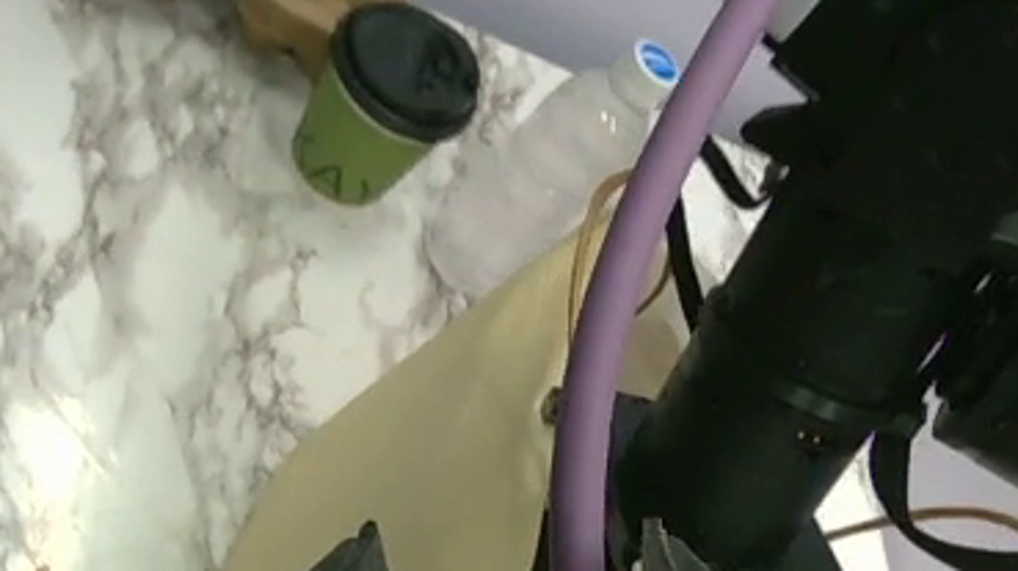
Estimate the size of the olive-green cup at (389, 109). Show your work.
Real span ≈ 11.9 cm
Opposite edges: (353, 202), (427, 14)
Span in the image = √((427 − 353)² + (202 − 14)²) = 202 px
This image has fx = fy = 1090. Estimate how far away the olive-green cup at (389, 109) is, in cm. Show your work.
Distance = focal length × real span ÷ span in the image = 1090 × 11.9 ÷ 202 = 64.2 cm
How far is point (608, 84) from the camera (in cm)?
59.4
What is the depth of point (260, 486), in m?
0.58
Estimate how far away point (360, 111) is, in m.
0.59
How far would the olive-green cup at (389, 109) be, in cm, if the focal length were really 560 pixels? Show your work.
Distance = focal length × real span ÷ span in the image = 560 × 11.9 ÷ 202 = 33.0 cm
